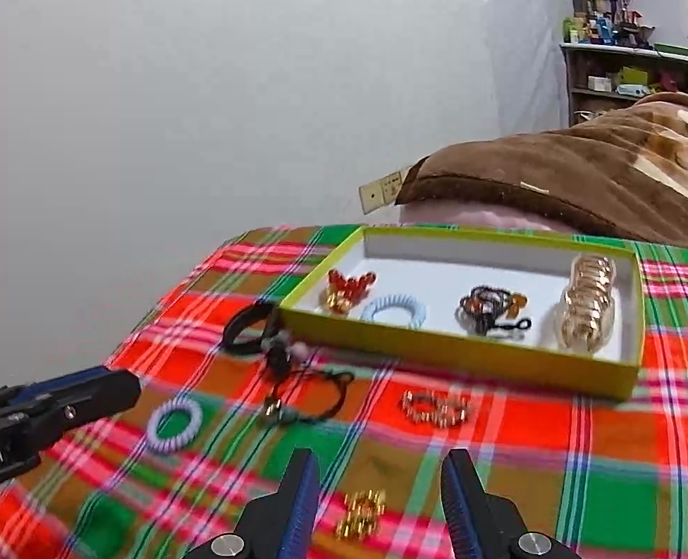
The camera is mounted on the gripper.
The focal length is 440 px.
Query: Which is farther out, pixel (296,502) or pixel (101,452)?
Result: Pixel (101,452).
Query: Figure out whether pixel (405,82) or pixel (282,405) is nearer the camera.
Result: Pixel (282,405).
Query: what depth is pixel (457,261) at
Use centimeters.
Result: 41.4 centimetres.
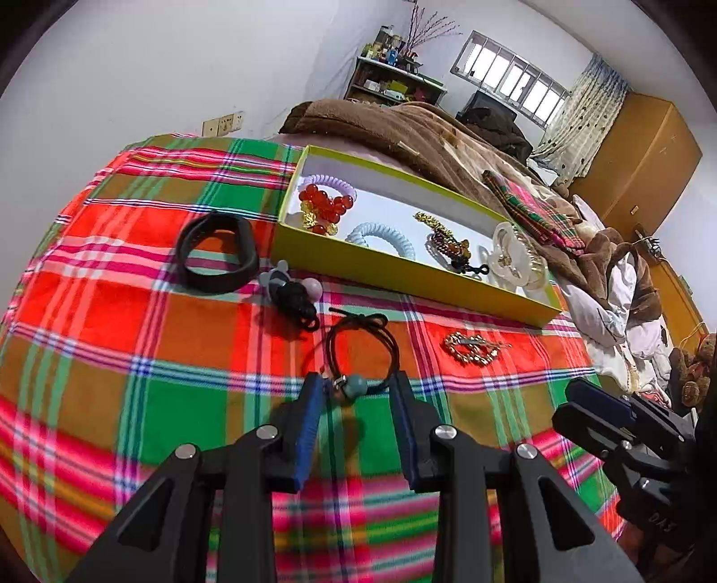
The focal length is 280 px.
Query: Which is farther out, pixel (175,143) or pixel (222,365)?
Result: Pixel (175,143).
Query: Figure out whether pixel (367,527) or pixel (466,303) is nearer the camera.
Result: Pixel (367,527).
Query: what depth is pixel (494,179) at
Use centimeters.
Result: 63.6 centimetres.
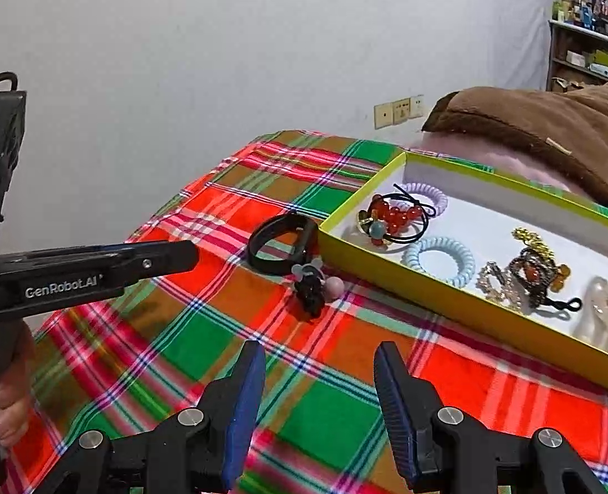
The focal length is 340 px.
Query: Which is farther out, pixel (492,18) or pixel (265,493)?
Result: Pixel (492,18).
Query: Figure out whether pixel (226,110) or pixel (87,348) is nearer the camera.
Result: Pixel (87,348).
Query: what depth is pixel (490,38) at
Use centimeters.
Result: 119.9 centimetres.
